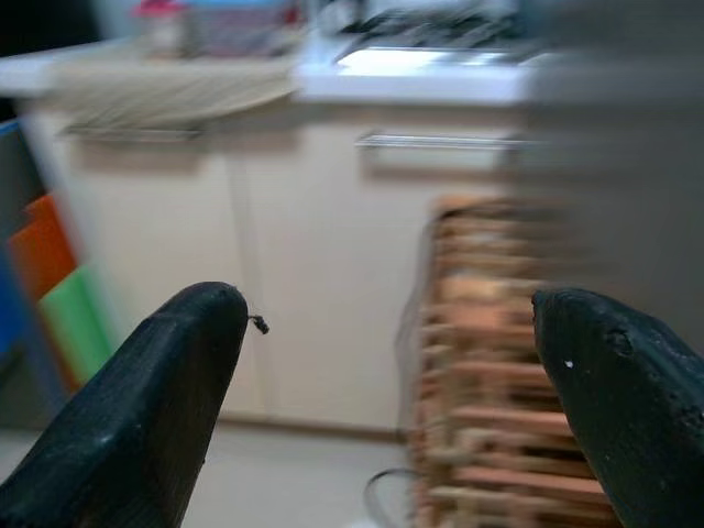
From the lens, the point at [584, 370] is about 8 cm away.
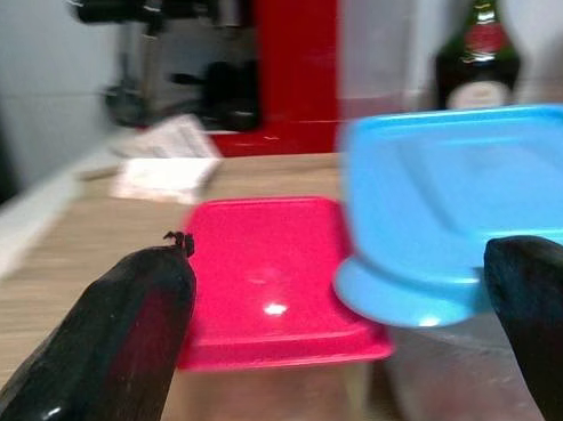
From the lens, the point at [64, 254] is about 30 cm away.
